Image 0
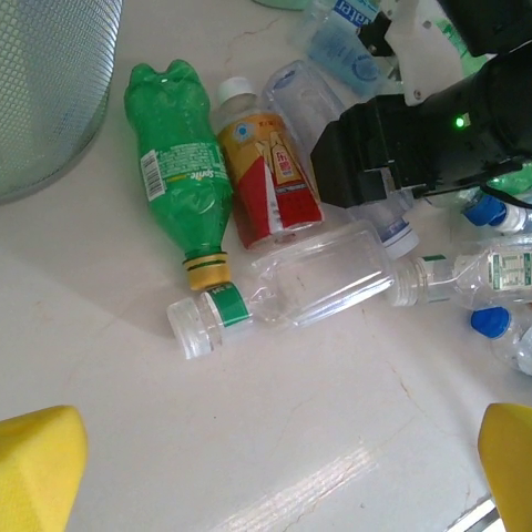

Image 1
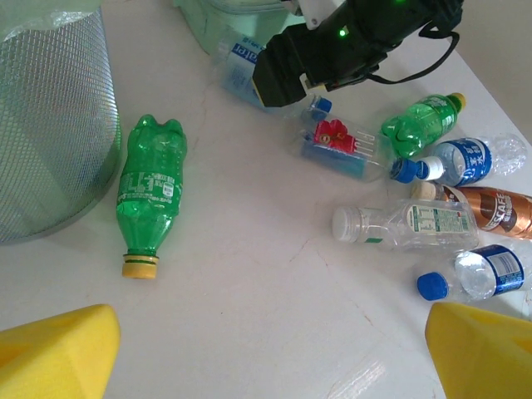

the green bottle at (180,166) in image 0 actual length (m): 0.154
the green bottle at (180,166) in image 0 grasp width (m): 0.056
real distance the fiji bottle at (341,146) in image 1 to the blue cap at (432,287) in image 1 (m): 0.192
